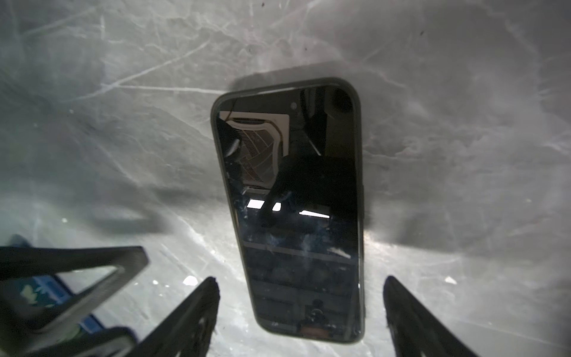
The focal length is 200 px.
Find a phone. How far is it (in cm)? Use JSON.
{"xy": [286, 130], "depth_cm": 10.0}
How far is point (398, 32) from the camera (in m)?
0.084
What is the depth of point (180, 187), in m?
0.131
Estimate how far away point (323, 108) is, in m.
0.095
